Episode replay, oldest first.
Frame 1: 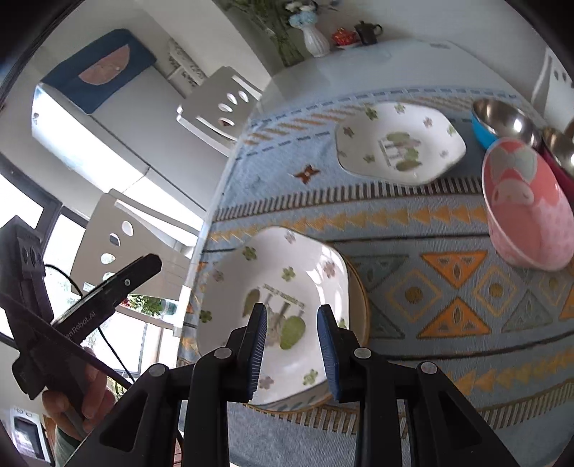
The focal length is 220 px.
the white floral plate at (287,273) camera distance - 0.25 m
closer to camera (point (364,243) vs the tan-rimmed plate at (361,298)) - the tan-rimmed plate at (361,298)
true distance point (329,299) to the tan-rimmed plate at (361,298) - 0.04 m
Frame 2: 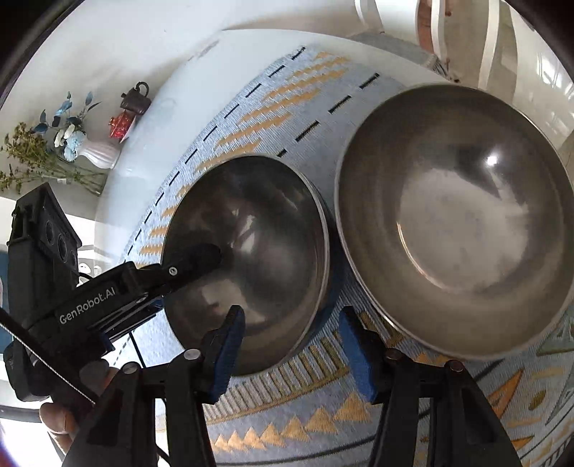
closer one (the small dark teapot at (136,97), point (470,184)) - point (470,184)
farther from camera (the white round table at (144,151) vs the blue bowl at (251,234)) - the white round table
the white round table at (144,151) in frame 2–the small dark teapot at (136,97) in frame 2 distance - 0.31 m
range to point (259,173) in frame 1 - 0.39 m
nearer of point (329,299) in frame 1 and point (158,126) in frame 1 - point (329,299) in frame 1
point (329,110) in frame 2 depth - 0.17 m
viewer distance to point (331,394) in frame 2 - 0.14 m
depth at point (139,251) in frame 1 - 0.61 m
